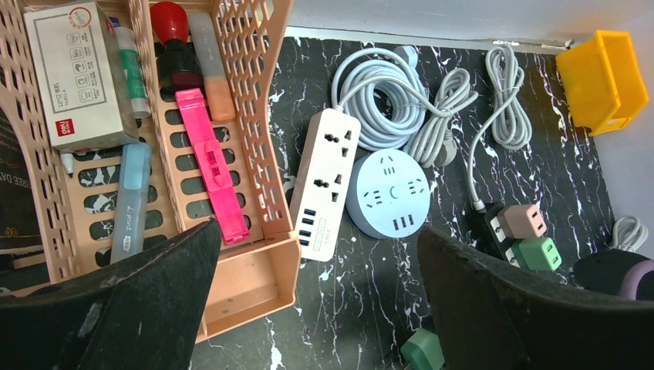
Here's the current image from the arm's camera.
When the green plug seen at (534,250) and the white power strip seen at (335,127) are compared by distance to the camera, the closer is the white power strip.
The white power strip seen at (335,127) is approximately 5.5 centimetres in width.
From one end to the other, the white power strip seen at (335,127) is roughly 15.7 centimetres.
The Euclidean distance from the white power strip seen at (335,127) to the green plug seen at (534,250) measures 31.7 centimetres.
